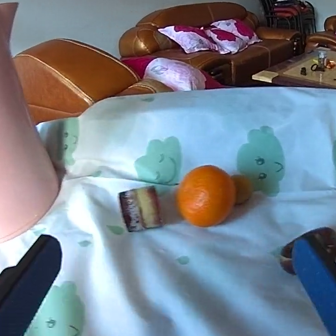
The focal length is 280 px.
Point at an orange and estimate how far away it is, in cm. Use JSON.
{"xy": [205, 196], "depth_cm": 20.1}
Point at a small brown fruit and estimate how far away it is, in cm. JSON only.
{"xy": [244, 189], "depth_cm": 22.9}
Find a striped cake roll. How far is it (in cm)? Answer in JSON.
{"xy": [139, 208], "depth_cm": 20.6}
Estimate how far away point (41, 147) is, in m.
0.26
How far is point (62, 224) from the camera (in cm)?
22.9
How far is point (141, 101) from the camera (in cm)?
30.5
